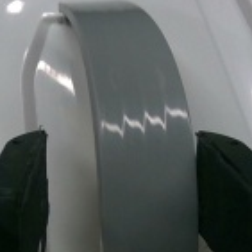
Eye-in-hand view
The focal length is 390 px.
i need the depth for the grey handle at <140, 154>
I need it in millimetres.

Approximately 98 millimetres.

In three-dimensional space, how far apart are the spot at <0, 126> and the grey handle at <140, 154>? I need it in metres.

About 0.119 metres, straight-line.

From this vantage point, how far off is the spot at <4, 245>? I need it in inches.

Somewhere near 2.9 inches.

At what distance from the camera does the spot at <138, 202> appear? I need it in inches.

Maybe 3.7 inches.

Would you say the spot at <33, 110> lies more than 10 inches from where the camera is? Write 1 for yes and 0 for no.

0

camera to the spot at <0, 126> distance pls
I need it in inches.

7.7 inches.

